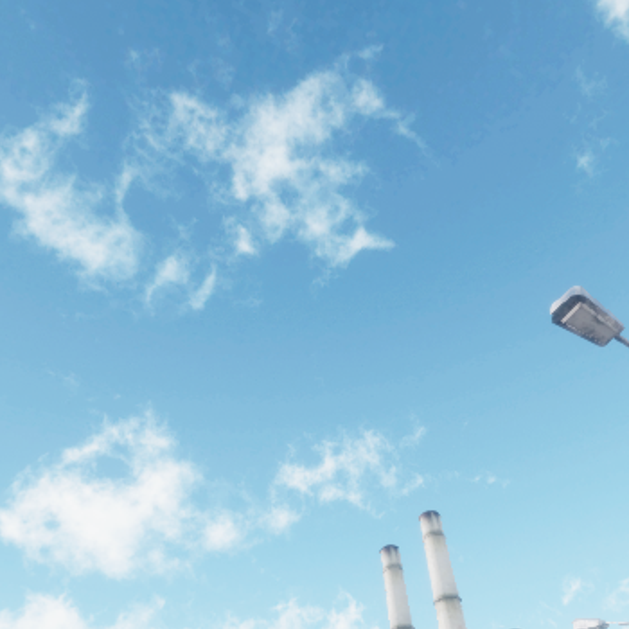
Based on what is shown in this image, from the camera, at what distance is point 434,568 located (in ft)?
154

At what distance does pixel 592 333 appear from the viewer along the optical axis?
718cm

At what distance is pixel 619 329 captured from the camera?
716 cm

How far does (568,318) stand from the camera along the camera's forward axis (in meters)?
7.13

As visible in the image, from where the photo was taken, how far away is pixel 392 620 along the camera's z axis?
49227 mm
